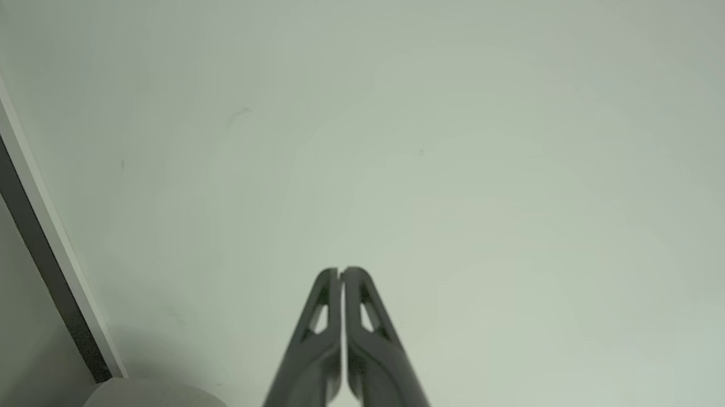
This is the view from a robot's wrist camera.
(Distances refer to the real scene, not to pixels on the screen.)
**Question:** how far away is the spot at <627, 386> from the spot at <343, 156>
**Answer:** 76.4 cm.

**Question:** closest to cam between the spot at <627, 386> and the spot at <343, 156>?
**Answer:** The spot at <343, 156>.

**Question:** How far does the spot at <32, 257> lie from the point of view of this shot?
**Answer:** 60.6 cm.

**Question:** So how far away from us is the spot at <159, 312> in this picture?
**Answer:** 68.4 cm.

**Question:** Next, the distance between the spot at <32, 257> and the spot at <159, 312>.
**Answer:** 22.2 cm.

